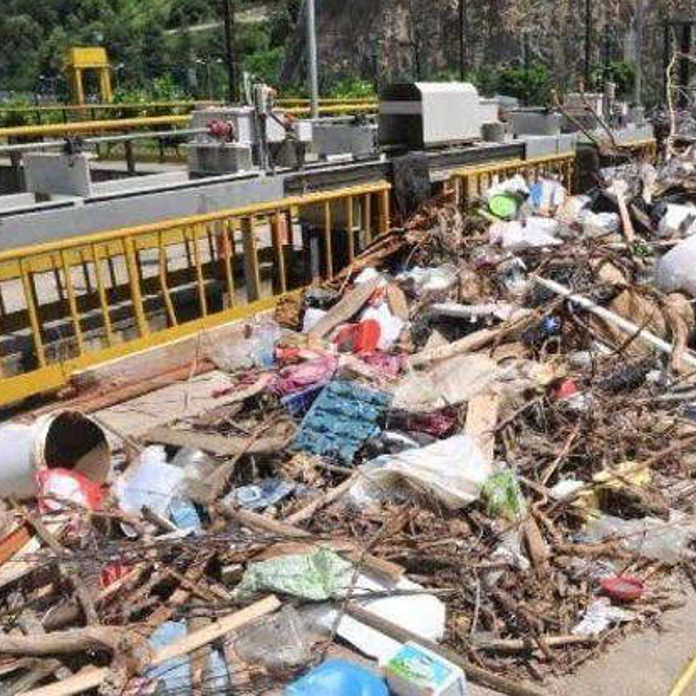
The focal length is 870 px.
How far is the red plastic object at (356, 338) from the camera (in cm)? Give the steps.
Endpoints: (333, 338), (380, 338)
Actual size ~ 38.6 cm
Size in pixels = 380 - 333 = 47 px
Distance = focal length * actual size / size in pixels = 870 * 38.6 / 47 = 714.5 cm
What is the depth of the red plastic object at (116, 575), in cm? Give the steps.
Endpoints: (99, 584), (132, 565)
Actual size ~ 18.2 cm
Size in pixels = sqrt((132 - 99)**2 + (584 - 565)**2) = 38 px
Distance = focal length * actual size / size in pixels = 870 * 18.2 / 38 = 416.7 cm
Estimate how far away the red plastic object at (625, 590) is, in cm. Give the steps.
Endpoints: (600, 588), (644, 588)
Actual size ~ 21.4 cm
Size in pixels = 644 - 600 = 44 px
Distance = focal length * actual size / size in pixels = 870 * 21.4 / 44 = 423.1 cm
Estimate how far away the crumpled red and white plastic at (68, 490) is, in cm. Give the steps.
Endpoints: (39, 490), (104, 490)
Actual size ~ 35.8 cm
Size in pixels = 104 - 39 = 65 px
Distance = focal length * actual size / size in pixels = 870 * 35.8 / 65 = 479.2 cm
